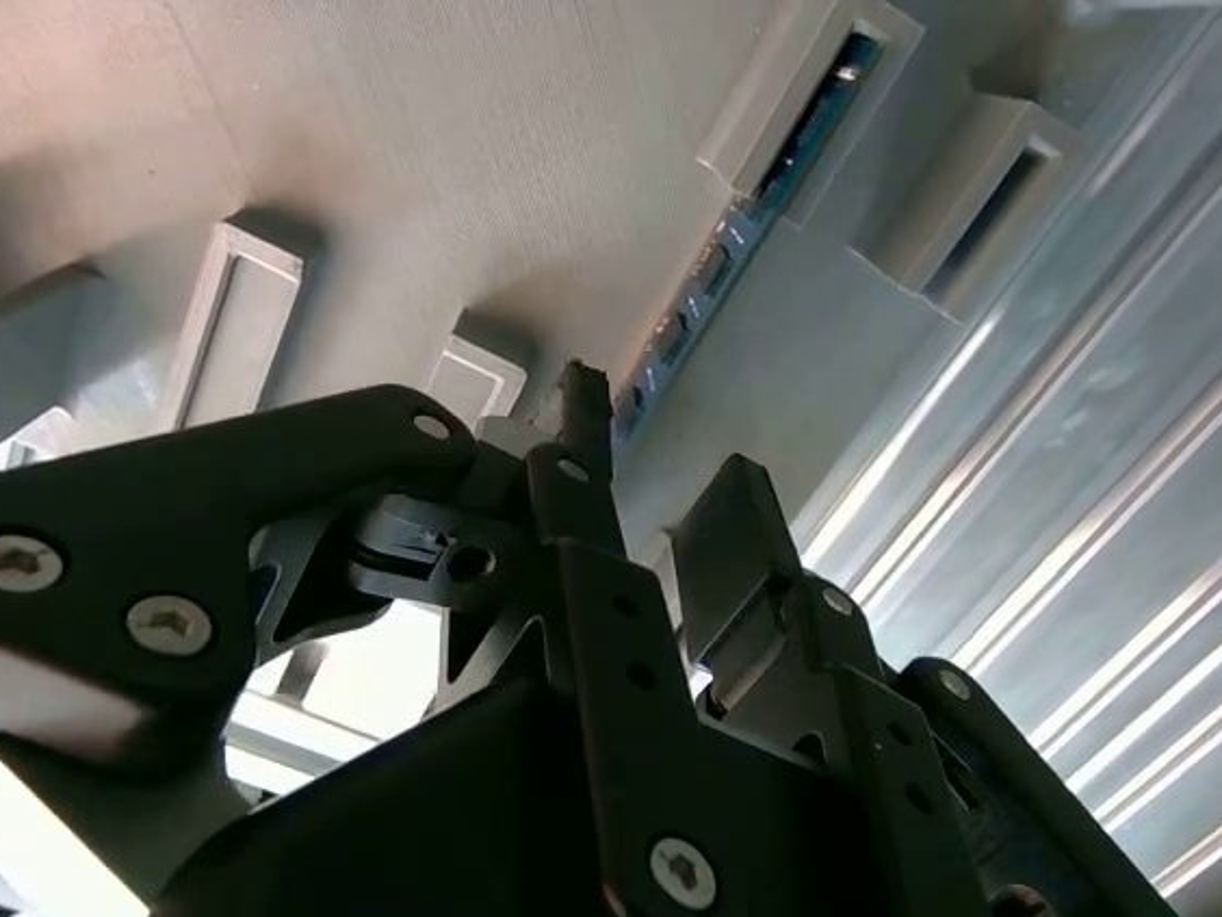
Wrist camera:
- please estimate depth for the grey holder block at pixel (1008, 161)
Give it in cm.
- Looks like 14.2 centimetres.
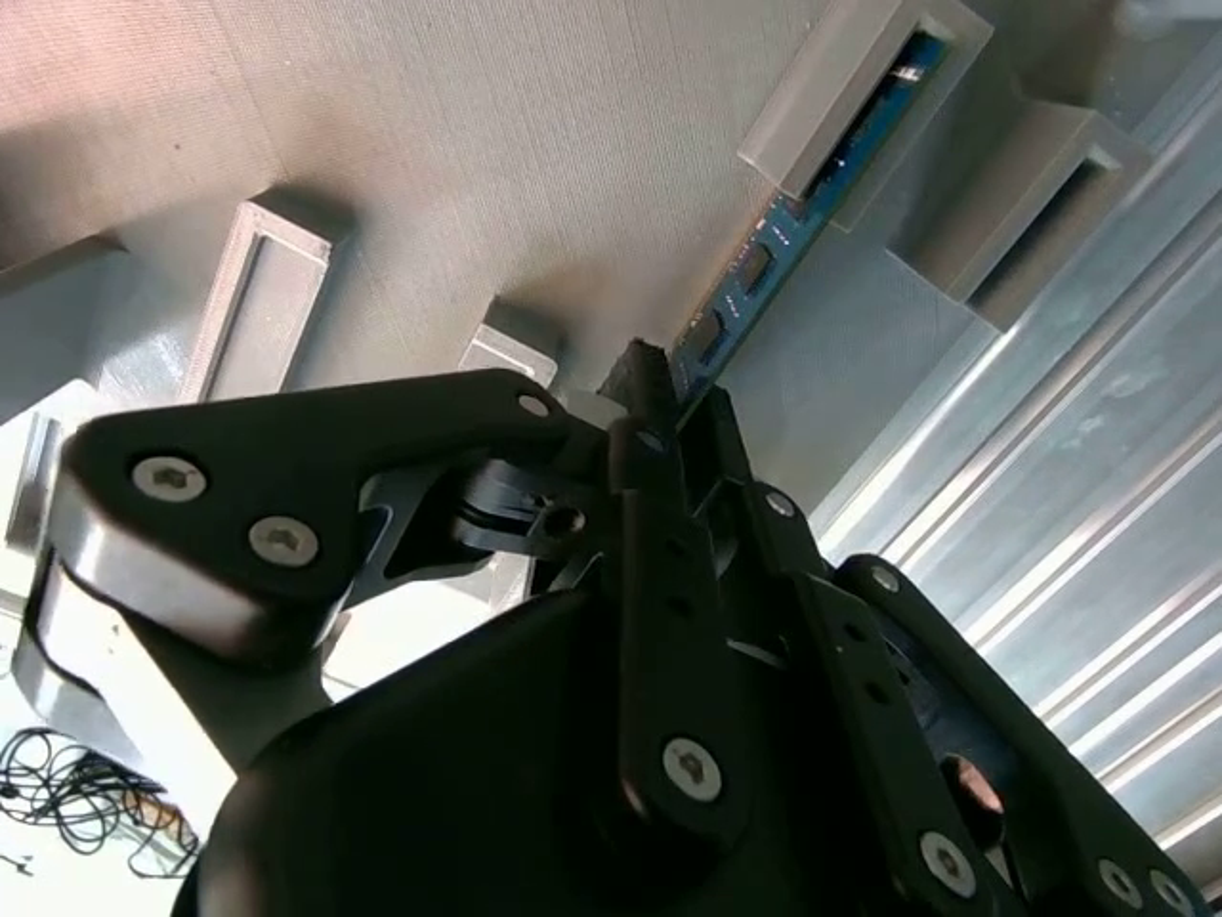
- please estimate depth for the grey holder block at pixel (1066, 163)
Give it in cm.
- Looks like 12.0 centimetres.
